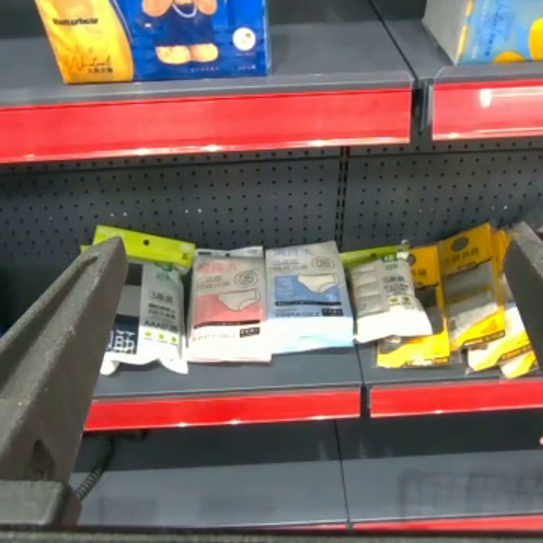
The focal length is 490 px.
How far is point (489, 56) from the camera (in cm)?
36.9
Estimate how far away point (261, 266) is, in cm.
78.4
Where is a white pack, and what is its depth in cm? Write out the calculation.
Pixel: (227, 308)
Edges: (190, 304), (264, 304)
Size in the image = 264 − 190 = 74 px
True size ≈ 11.1 cm
Distance from the camera = focal length × true size / size in the image = 490 × 11.1 / 74 = 73.5 cm
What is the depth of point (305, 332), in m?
0.691
